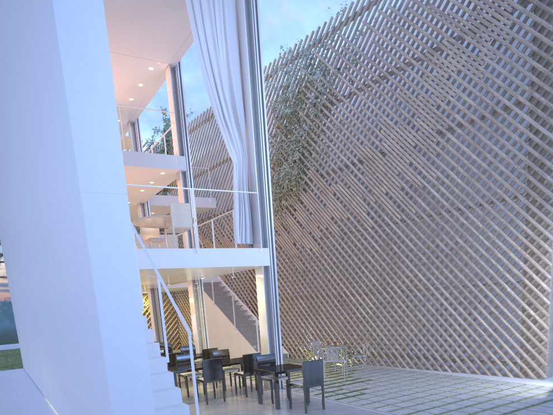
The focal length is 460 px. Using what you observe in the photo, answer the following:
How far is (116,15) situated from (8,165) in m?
1.83

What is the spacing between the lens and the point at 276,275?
468 centimetres

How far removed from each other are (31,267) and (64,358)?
4.86 ft

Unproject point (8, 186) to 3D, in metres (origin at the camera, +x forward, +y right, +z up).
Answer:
(5.25, -2.76, 0.20)

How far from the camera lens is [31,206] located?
365 centimetres

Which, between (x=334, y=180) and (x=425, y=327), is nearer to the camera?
(x=425, y=327)

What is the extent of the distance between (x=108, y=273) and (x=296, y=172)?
197 inches

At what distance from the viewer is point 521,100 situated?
15.6 feet

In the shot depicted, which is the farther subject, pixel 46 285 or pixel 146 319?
pixel 46 285

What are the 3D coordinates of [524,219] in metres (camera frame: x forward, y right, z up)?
(4.58, 2.28, -0.12)

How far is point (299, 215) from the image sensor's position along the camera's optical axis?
22.9 feet

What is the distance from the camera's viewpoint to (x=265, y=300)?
456cm

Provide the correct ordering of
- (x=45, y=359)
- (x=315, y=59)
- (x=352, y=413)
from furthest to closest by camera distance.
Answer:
(x=315, y=59) → (x=45, y=359) → (x=352, y=413)

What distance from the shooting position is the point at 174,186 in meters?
10.6

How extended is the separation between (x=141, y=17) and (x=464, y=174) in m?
3.56

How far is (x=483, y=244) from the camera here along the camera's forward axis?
4848mm

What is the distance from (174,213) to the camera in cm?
442

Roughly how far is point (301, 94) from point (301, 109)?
0.58 feet

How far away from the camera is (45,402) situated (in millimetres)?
4579

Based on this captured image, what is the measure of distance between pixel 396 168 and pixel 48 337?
4040 mm

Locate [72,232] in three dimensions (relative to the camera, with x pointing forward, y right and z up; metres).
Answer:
(2.31, -0.96, -0.11)

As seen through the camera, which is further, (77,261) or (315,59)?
(315,59)

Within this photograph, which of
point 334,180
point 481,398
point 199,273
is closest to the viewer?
point 481,398
